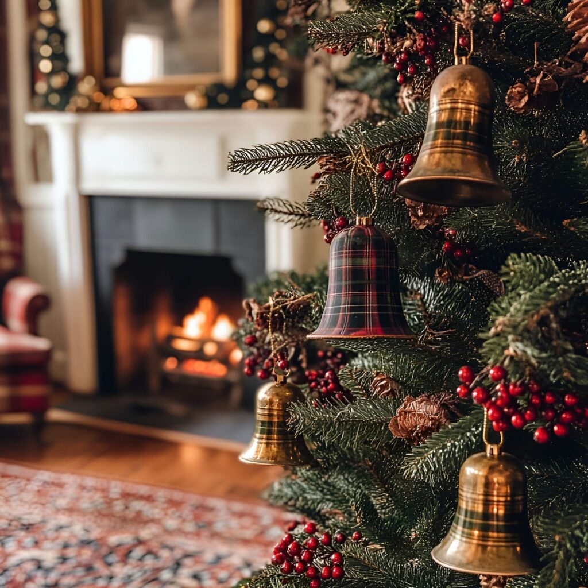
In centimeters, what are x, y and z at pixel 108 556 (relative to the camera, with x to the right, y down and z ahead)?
(-57, 80, 218)

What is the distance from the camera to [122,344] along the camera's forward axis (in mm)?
3875

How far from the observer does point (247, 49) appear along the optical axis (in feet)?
10.9

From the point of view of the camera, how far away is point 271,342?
3.21 feet

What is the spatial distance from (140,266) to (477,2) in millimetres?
3281

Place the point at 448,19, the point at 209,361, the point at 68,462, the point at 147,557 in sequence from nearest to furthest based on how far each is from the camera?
the point at 448,19, the point at 147,557, the point at 68,462, the point at 209,361

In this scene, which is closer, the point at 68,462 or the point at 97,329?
the point at 68,462

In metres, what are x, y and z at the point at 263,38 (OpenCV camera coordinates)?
(-0.14, -1.14, 3.17)

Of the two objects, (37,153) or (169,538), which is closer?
(169,538)

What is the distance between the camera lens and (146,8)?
11.4 feet

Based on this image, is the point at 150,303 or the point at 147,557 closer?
the point at 147,557

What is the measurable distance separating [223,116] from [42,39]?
1264 mm

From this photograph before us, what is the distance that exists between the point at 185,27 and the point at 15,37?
1186 mm

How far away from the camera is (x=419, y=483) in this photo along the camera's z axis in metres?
0.90

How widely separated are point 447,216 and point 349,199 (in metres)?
0.12

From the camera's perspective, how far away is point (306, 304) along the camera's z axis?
3.36 ft

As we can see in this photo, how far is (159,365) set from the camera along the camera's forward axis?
3.83 metres

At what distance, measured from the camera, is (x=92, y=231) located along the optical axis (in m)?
3.77

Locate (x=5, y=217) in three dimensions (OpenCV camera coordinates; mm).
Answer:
(-1639, -432, 4051)

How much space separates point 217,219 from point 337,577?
8.54ft

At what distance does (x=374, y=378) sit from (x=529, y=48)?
45 cm

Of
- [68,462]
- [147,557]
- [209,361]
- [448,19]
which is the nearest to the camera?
[448,19]

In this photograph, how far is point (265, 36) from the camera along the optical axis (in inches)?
125
